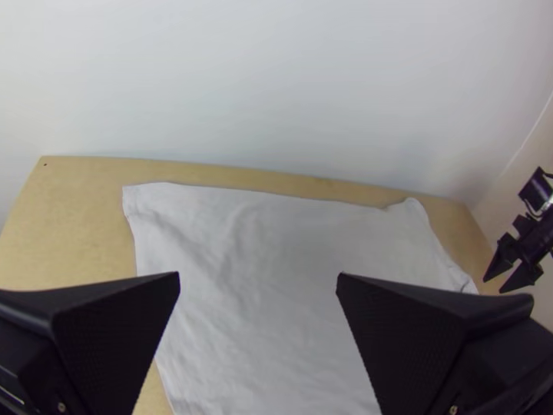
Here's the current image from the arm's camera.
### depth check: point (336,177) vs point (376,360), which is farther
point (336,177)

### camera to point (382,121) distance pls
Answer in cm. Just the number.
51.4

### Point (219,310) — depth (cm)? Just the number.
30.4

